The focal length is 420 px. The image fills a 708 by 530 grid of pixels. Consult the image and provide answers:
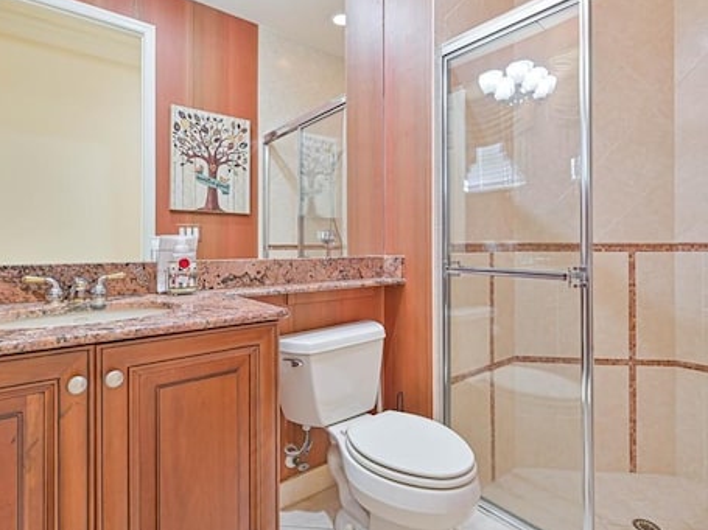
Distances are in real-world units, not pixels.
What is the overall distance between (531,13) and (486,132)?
44 cm

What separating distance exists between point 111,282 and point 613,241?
2.02 meters

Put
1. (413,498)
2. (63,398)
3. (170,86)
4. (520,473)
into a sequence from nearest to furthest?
(63,398), (413,498), (170,86), (520,473)

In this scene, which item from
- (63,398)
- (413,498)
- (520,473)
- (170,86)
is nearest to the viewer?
(63,398)

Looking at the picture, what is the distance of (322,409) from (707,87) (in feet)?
6.85

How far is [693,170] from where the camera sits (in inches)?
71.9

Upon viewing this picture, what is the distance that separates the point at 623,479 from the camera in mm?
1860

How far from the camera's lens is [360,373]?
5.12 feet

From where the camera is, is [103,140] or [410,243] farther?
[410,243]

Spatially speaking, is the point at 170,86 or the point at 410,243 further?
the point at 410,243

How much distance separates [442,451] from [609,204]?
1.38 meters

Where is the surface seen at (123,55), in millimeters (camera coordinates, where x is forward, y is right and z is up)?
(1324, -734, 672)

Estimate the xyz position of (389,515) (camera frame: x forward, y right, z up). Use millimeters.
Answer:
(1183, 99, -689)

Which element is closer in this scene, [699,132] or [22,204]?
[22,204]

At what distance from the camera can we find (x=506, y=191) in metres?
1.70

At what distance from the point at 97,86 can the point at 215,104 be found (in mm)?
353

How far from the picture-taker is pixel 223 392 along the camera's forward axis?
36.4 inches

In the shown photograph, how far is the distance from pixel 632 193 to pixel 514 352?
93 centimetres

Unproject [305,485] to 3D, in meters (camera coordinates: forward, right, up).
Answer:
(1.77, -0.20, -0.91)

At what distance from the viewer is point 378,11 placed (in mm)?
1855

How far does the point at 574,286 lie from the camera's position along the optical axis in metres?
1.39

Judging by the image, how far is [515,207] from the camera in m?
1.68

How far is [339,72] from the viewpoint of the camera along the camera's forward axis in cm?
178
